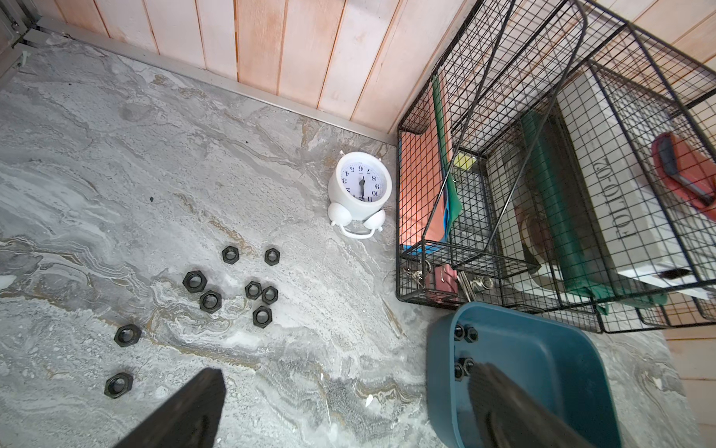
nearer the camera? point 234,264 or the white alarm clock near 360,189 Point 234,264
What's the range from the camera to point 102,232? 27 cm
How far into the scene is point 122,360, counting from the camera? 24 cm
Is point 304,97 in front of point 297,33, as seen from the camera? No
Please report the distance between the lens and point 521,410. 7 cm
